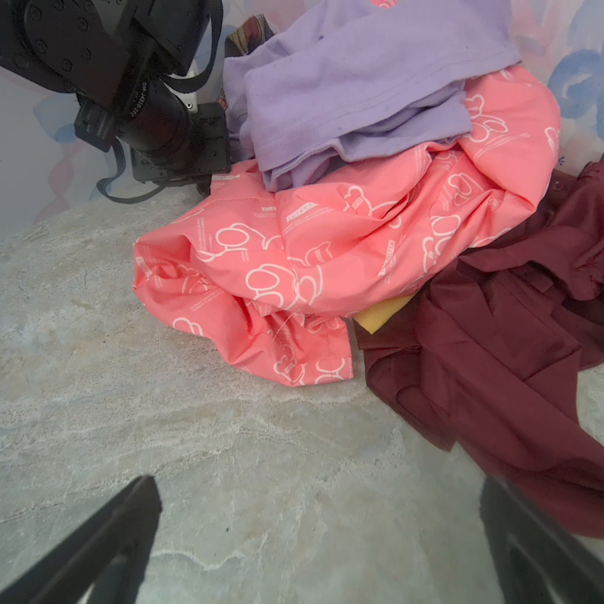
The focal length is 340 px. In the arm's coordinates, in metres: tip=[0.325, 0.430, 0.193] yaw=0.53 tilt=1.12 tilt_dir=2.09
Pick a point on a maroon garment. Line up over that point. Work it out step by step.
Maroon garment: pixel (516, 340)
Going straight down, the gripper lands at: (311, 545)
Gap right in the image: about 0.171 m
Gap up in the image: about 0.129 m
Image right, in the arm's axes = (cos(yaw), sin(yaw)) = (cos(0.53), sin(0.53)) = (0.863, 0.506)
Image up, in the arm's axes = (-sin(yaw), cos(yaw)) = (-0.506, 0.863)
Move = gap right * image right + gap up * image up = 0.171 * (0.863, 0.506) + 0.129 * (-0.506, 0.863) = (0.082, 0.198) m
New position = tip + move = (0.325, 0.430) + (0.082, 0.198) = (0.407, 0.628) m
Length of the move = sqrt(0.082^2 + 0.198^2) = 0.214 m
Lined up already (within 0.02 m)? 0.214 >= 0.02, so no
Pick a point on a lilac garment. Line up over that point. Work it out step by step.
Lilac garment: pixel (360, 78)
Going straight down, the gripper lands at: (311, 545)
Gap right in the image: about 0.036 m
Gap up in the image: about 0.287 m
Image right, in the arm's axes = (cos(yaw), sin(yaw)) = (cos(0.53), sin(0.53)) = (0.863, 0.506)
Image up, in the arm's axes = (-sin(yaw), cos(yaw)) = (-0.506, 0.863)
Move = gap right * image right + gap up * image up = 0.036 * (0.863, 0.506) + 0.287 * (-0.506, 0.863) = (-0.114, 0.266) m
New position = tip + move = (0.325, 0.430) + (-0.114, 0.266) = (0.211, 0.696) m
Length of the move = sqrt((-0.114)^2 + 0.266^2) = 0.289 m
Lined up already (within 0.02 m)? 0.289 >= 0.02, so no
